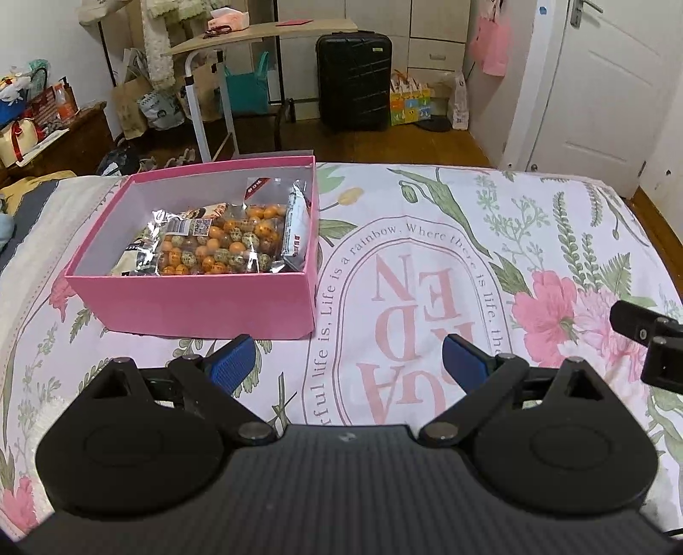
Say which is nearer to the lens: the floral sheet @ (427,265) or the pink box @ (201,305).
A. the pink box
B. the floral sheet
A. the pink box
depth check: the white packet @ (297,226) vs the spot at (564,223), which is farther
A. the spot at (564,223)
B. the white packet @ (297,226)
A. the spot at (564,223)
Depth to the spot at (268,54), please.
A. 62.3 cm
B. 29.1 cm
C. 13.6 cm
D. 133.5 cm
D. 133.5 cm
What's the distance to the spot at (614,231) from the camera position?
A. 14.1 cm
B. 25.2 cm
C. 44.9 cm
D. 7.9 cm
C. 44.9 cm
What distance separates the spot at (338,246) from the camera?
A. 44.1 cm
B. 23.0 cm
A. 44.1 cm
Find the depth of the spot at (150,360).
A. 31.6 cm
B. 17.8 cm
A. 31.6 cm
Calculate the distance from the spot at (614,231) to the floral sheet @ (427,265).
A. 83.6 cm
B. 41.8 cm
B. 41.8 cm
